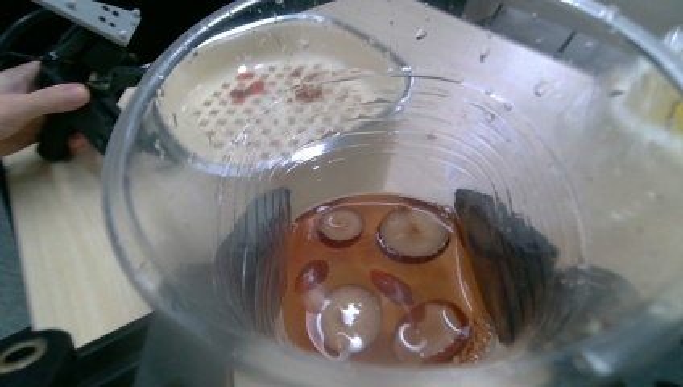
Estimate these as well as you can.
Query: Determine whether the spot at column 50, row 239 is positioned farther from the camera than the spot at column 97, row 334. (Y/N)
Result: Y
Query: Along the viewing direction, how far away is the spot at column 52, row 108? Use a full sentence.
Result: The spot at column 52, row 108 is at a depth of 28.5 cm.
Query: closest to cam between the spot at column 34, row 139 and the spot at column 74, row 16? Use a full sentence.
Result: In the comparison between the spot at column 34, row 139 and the spot at column 74, row 16, the closer to the camera is the spot at column 74, row 16.
